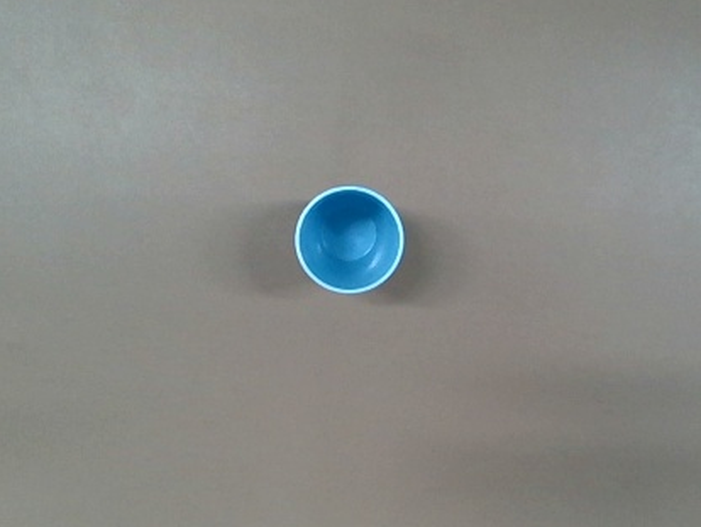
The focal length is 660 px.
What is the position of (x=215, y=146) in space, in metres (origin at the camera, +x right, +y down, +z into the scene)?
(-0.116, -0.100, 0.581)

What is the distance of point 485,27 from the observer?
56.9 centimetres

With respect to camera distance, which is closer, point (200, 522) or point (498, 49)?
point (498, 49)

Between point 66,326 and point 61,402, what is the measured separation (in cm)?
7.2

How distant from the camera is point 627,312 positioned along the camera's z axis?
23.09 inches

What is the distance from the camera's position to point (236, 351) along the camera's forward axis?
59.6cm

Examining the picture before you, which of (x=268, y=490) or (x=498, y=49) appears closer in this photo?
(x=498, y=49)

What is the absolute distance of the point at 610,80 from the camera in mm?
570

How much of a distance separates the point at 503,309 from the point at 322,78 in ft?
0.844

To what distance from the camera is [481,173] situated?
0.579m

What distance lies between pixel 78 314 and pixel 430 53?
0.386 m

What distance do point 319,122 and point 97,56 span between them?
7.66 inches

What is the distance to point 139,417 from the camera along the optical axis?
1.978ft

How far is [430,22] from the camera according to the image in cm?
57.0

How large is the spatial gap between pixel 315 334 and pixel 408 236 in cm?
12.2

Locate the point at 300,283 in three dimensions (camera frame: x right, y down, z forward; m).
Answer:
(-0.044, 0.019, 0.590)

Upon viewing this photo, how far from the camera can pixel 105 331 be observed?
1.958 feet

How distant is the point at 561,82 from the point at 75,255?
452mm

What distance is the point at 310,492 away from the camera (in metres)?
0.606

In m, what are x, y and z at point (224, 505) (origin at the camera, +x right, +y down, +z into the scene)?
(-0.119, 0.229, 0.609)
